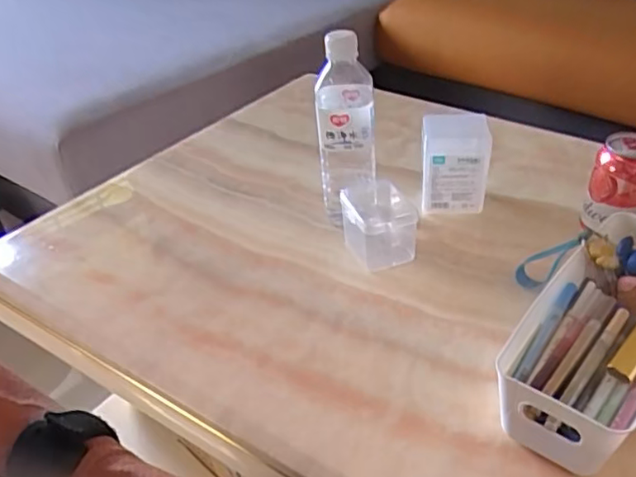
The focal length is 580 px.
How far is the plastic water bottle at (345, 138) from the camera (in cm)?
63.7
